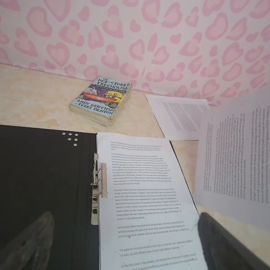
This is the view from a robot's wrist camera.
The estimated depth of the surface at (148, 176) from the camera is 0.351 m.
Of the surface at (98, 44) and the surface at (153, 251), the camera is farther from the surface at (98, 44).
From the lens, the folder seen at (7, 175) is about 0.263 m away.
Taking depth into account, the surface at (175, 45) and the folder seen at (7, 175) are 0.587 m apart.
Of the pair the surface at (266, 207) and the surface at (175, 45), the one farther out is the surface at (175, 45).
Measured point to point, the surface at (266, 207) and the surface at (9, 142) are 0.471 m apart.
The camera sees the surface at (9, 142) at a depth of 0.303 m.
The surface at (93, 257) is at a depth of 0.230 m.
